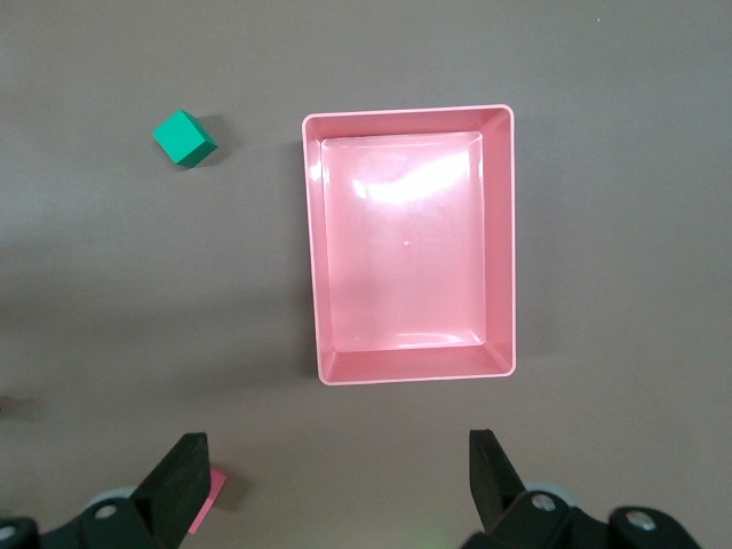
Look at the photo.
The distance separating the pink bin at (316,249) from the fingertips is 393 millimetres.
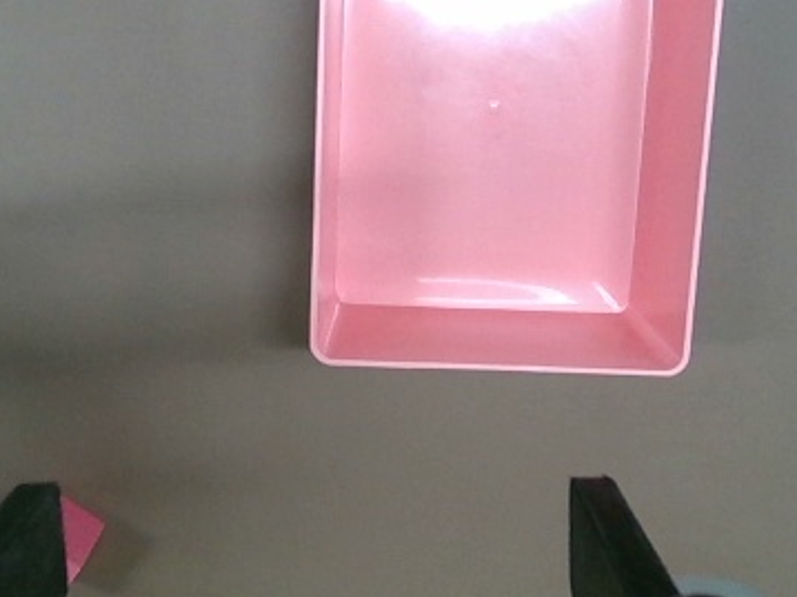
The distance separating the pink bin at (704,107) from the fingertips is 434 millimetres.
